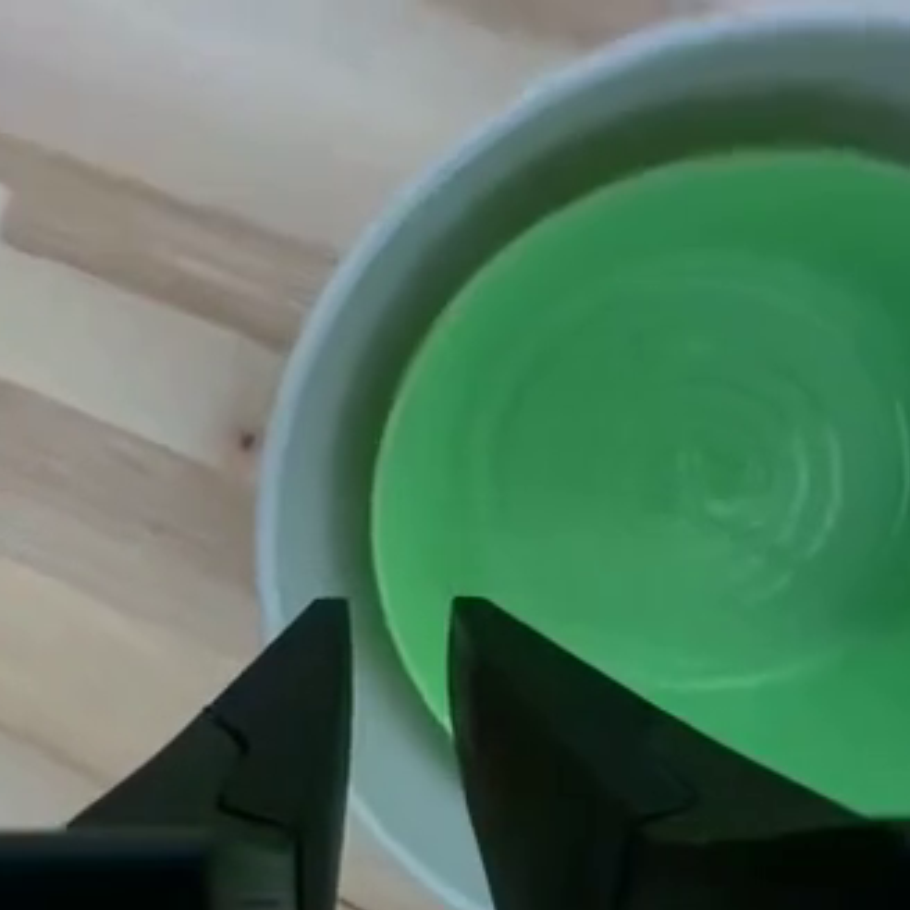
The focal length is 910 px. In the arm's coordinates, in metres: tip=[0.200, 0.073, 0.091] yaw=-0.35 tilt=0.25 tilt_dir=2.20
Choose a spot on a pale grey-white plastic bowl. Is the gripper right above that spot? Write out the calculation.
Pale grey-white plastic bowl: pixel (331, 417)
Spot straight below the gripper: (461, 506)
Gap right in the picture ≈ -0.022 m
Gap up in the picture ≈ 0.022 m
Picture right, in the arm's axes = (cos(yaw), sin(yaw)) = (cos(-0.35), sin(-0.35)) = (0.939, -0.343)
Picture up, in the arm's axes = (-sin(yaw), cos(yaw)) = (0.343, 0.939)
Move = gap right × picture right + gap up × picture up = -0.022 × (0.939, -0.343) + 0.022 × (0.343, 0.939) = (-0.013, 0.028) m
New position = tip + move = (0.200, 0.073) + (-0.013, 0.028) = (0.187, 0.101) m
Distance to move = √((-0.013)² + 0.028²) = 0.031 m
Lined up (within 0.02 m)? 0.031 ≥ 0.02, so no
